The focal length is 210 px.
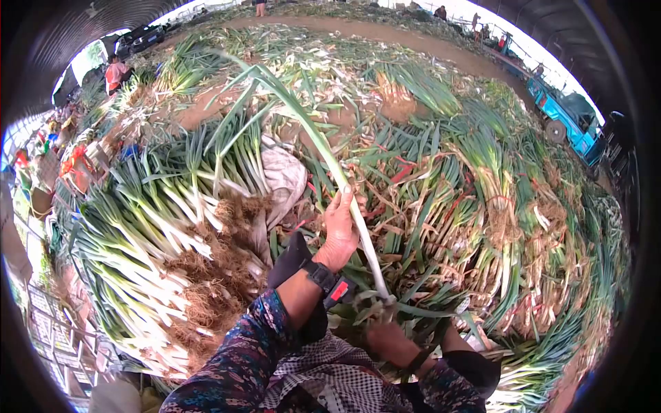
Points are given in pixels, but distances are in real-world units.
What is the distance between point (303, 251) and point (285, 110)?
1.206 metres

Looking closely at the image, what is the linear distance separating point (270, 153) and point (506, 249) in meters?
1.318

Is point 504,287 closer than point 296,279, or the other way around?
point 296,279

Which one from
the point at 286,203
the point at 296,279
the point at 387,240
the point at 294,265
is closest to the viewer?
the point at 296,279

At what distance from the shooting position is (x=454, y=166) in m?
0.924

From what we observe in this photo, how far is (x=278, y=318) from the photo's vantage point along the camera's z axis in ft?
1.046

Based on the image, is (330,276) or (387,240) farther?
(387,240)

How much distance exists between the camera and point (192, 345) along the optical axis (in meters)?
0.424

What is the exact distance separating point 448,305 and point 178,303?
0.978 meters

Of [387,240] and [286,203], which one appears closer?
[387,240]

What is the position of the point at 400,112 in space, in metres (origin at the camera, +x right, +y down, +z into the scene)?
(0.568, -0.644, 1.365)

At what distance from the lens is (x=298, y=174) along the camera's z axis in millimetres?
1043

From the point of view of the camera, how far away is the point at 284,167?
3.460ft

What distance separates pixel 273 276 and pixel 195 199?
1.642ft

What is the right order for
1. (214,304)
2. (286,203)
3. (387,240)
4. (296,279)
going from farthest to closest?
1. (286,203)
2. (387,240)
3. (214,304)
4. (296,279)

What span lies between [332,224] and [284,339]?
232mm

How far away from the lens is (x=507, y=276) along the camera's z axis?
62.1cm

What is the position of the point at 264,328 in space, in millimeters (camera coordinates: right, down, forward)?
(-99, 218, 306)

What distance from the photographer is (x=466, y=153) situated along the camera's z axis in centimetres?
91.0

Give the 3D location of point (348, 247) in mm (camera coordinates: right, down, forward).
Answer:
(50, 87, 390)

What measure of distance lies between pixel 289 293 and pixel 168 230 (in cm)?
54.2

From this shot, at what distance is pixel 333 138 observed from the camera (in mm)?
1262

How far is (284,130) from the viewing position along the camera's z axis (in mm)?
1264
